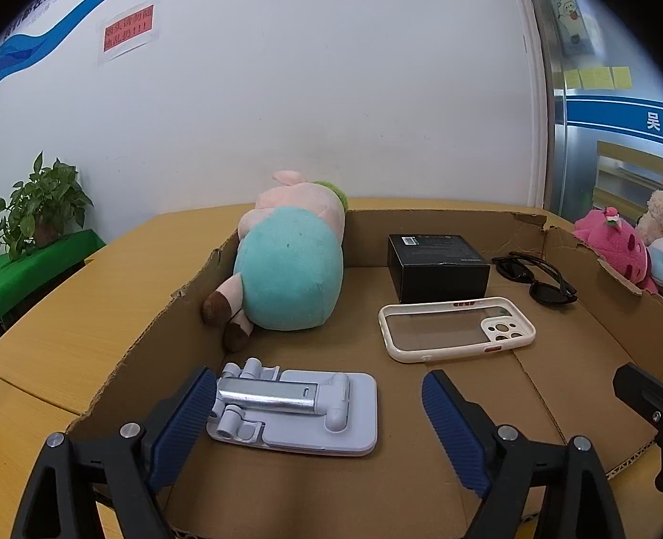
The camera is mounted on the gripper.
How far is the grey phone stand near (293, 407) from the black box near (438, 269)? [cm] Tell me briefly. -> 19.6 cm
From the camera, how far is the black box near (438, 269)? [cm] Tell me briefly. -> 28.1 cm, roughly.
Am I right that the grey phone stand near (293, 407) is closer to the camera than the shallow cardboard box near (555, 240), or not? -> yep
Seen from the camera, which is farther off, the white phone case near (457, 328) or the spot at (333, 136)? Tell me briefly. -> It would be the spot at (333, 136).
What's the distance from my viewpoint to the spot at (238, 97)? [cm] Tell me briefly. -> That's 73.1 cm.
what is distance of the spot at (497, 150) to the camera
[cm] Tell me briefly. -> Roughly 79.7 cm.
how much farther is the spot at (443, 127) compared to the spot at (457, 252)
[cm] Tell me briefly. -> Roughly 46.9 cm farther from the camera.
